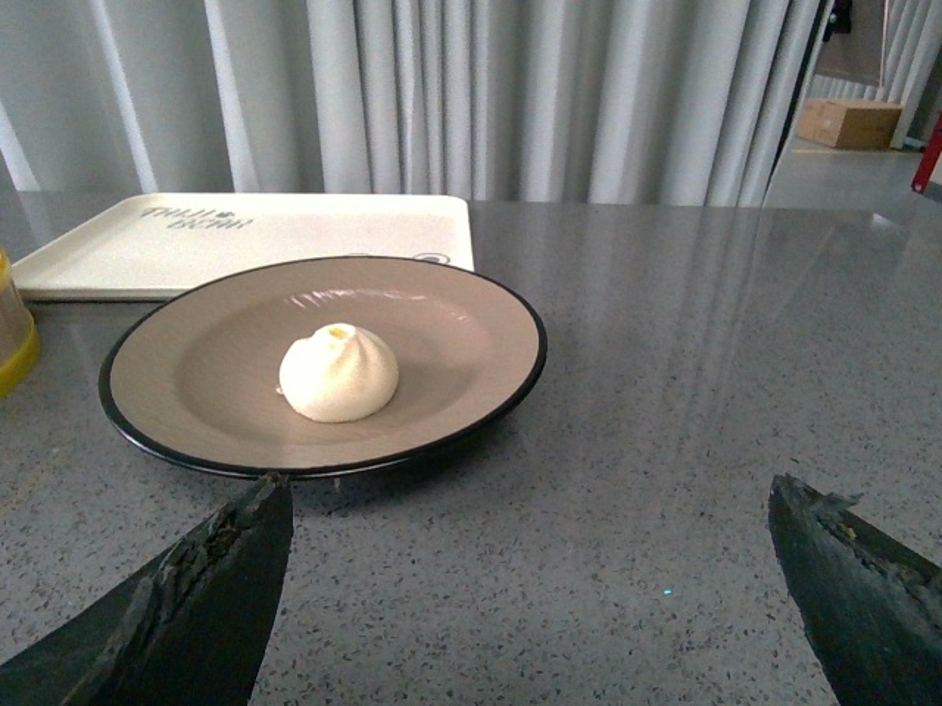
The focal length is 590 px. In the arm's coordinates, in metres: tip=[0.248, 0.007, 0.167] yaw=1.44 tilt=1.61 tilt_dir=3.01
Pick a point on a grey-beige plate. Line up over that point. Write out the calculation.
Grey-beige plate: pixel (457, 331)
Where the gripper would land: below the picture
Gap right in the picture ≈ -0.019 m
Gap up in the picture ≈ 0.241 m
Picture right, in the arm's axes = (cos(yaw), sin(yaw)) = (cos(1.44), sin(1.44)) = (0.130, 0.991)
Picture up, in the arm's axes = (-sin(yaw), cos(yaw)) = (-0.991, 0.130)
Move = gap right × picture right + gap up × picture up = -0.019 × (0.130, 0.991) + 0.241 × (-0.991, 0.130) = (-0.241, 0.013) m
New position = tip + move = (0.248, 0.007) + (-0.241, 0.013) = (0.007, 0.020) m
Length of the move = √((-0.241)² + 0.013²) = 0.241 m
Lined up to begin with (within 0.02 m)? 0.241 ≥ 0.02, so no
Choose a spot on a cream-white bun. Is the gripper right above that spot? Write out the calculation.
Cream-white bun: pixel (340, 372)
Where the gripper would land: below the picture
Gap right in the picture ≈ -0.070 m
Gap up in the picture ≈ 0.160 m
Picture right, in the arm's axes = (cos(yaw), sin(yaw)) = (cos(1.44), sin(1.44)) = (0.130, 0.991)
Picture up, in the arm's axes = (-sin(yaw), cos(yaw)) = (-0.991, 0.130)
Move = gap right × picture right + gap up × picture up = -0.070 × (0.130, 0.991) + 0.160 × (-0.991, 0.130) = (-0.168, -0.049) m
New position = tip + move = (0.248, 0.007) + (-0.168, -0.049) = (0.080, -0.042) m
Length of the move = √((-0.168)² + (-0.049)²) = 0.175 m
Lined up (within 0.02 m)? 0.175 ≥ 0.02, so no
